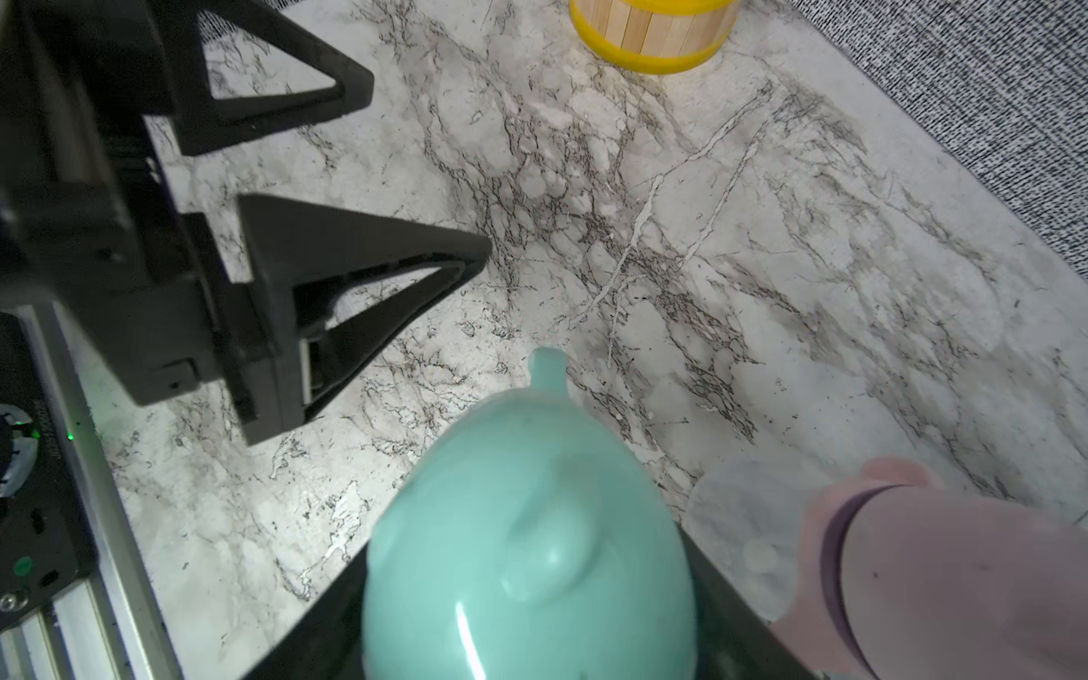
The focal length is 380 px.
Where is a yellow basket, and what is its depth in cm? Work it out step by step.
Location: (655, 36)
Edges: (581, 37), (726, 37)
Size in pixels = 726 - 581 = 145 px
True size ≈ 13.5 cm
Depth = focal length × true size / size in pixels = 380 × 13.5 / 145 = 35.4 cm
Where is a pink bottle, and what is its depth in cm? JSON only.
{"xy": [942, 582], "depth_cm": 11.0}
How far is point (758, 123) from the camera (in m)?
0.359
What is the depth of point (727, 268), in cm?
31.7
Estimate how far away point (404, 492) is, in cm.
7.6
